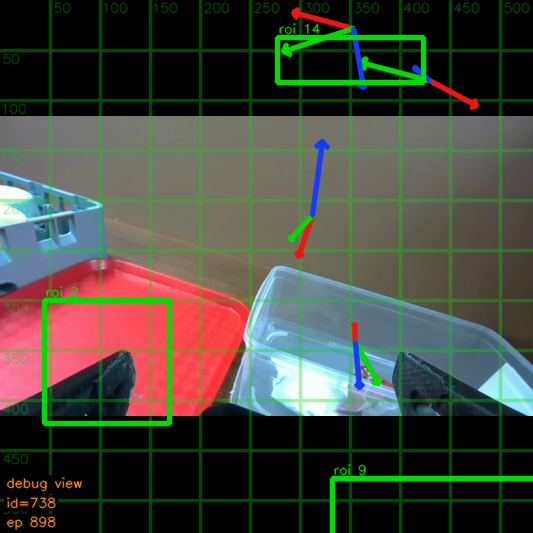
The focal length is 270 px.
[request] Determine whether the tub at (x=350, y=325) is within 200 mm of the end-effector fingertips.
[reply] No.
